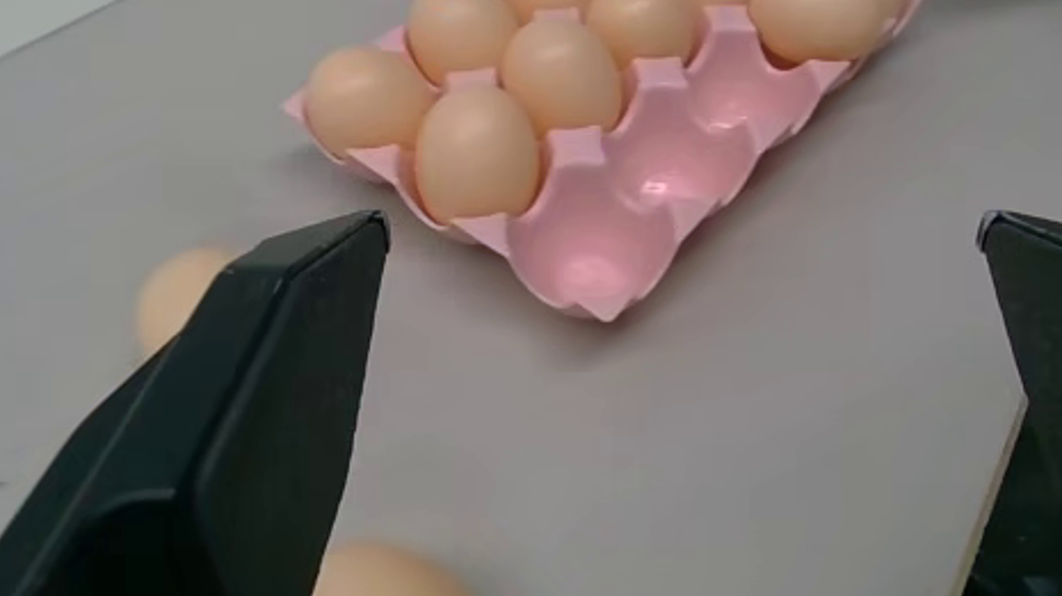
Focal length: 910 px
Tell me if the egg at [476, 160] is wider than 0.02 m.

yes

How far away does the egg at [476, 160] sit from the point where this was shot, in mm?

The egg at [476, 160] sits about 255 mm away.

